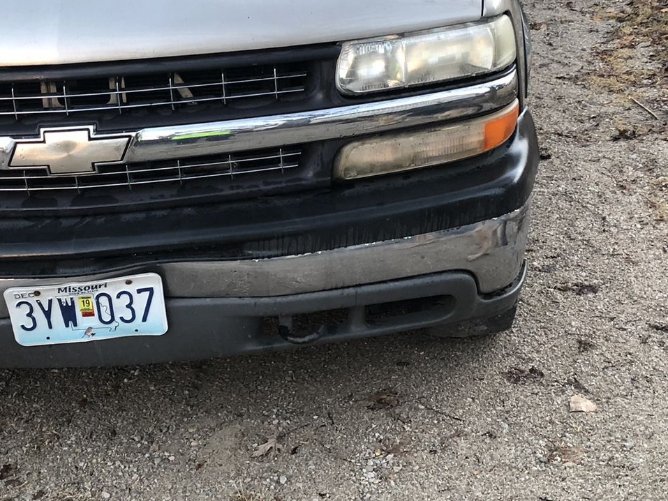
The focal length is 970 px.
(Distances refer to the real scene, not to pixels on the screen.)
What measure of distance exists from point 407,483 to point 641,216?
1.88 meters

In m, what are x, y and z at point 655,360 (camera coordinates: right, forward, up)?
(1.02, 3.17, -0.34)

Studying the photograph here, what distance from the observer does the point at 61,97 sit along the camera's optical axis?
2309mm

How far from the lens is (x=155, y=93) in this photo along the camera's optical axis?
233 centimetres

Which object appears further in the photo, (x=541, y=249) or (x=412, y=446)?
(x=541, y=249)

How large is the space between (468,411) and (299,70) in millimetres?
1208

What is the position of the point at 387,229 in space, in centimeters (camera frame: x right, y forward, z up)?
(13, 240, 5)

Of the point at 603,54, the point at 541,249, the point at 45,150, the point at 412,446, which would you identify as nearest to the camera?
the point at 45,150

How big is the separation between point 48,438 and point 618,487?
5.39 ft

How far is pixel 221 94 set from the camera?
2.37 meters

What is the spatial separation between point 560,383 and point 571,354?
0.55ft

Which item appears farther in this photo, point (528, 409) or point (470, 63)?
point (528, 409)

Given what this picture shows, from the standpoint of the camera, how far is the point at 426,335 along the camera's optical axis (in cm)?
332

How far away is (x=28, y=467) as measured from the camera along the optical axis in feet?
9.34

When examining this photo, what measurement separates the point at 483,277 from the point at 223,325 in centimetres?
69

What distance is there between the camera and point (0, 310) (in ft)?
7.92

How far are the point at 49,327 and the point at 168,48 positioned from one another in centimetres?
77

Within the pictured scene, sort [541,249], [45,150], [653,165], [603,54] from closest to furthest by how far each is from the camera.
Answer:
[45,150]
[541,249]
[653,165]
[603,54]

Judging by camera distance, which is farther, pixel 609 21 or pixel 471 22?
pixel 609 21

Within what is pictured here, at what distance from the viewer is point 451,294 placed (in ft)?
8.34

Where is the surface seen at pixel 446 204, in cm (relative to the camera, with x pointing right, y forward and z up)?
(28, 243, 12)

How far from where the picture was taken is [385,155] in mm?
2447

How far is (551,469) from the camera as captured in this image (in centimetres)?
274
